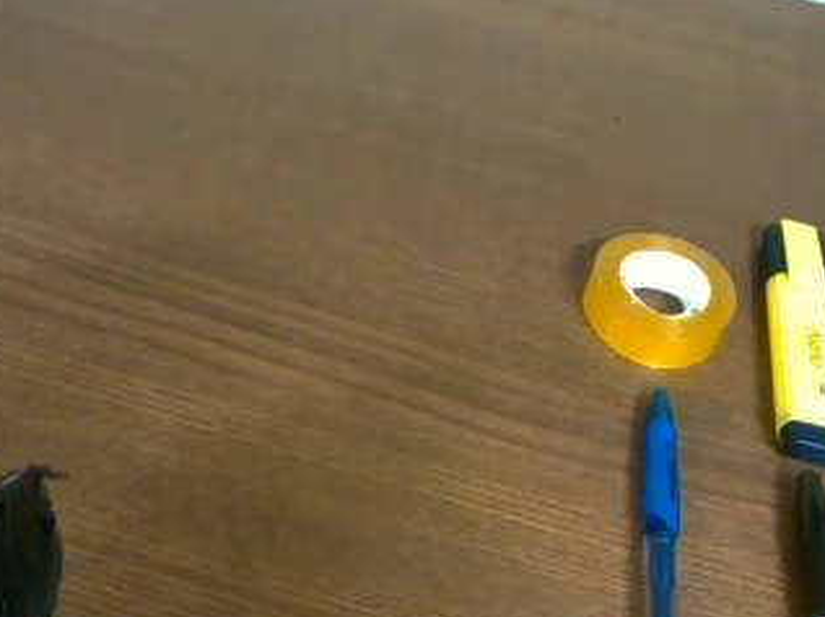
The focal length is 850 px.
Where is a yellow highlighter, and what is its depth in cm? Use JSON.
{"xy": [810, 395], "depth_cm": 29.5}
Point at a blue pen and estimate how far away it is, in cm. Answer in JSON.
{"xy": [662, 470], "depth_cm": 26.7}
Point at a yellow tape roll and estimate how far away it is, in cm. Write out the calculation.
Pixel: (649, 265)
Endpoints: (594, 268), (721, 332)
Span in the image = sqrt((721 - 594)**2 + (332 - 268)**2) = 142 px
True span ~ 5.2 cm
Depth = focal length * true span / span in the image = 850 * 5.2 / 142 = 31.1 cm
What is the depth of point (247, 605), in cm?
22.5
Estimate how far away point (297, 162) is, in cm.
36.6
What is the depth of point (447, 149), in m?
0.39
